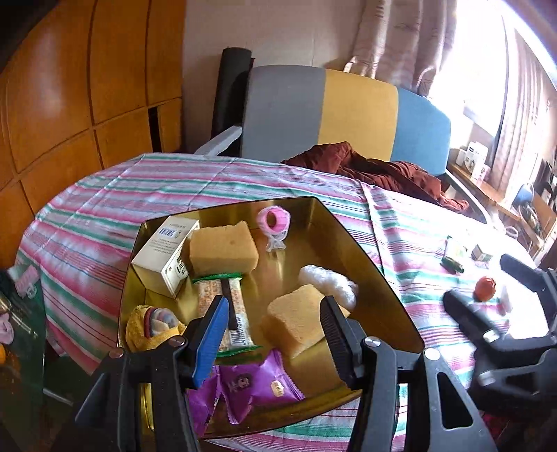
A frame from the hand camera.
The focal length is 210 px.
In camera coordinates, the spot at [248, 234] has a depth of 269 millimetres.
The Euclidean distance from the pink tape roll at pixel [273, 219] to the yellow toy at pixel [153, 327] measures 192 millimetres.
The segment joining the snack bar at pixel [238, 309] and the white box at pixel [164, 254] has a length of 108 millimetres.
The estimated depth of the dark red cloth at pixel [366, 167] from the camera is 625 millimetres.
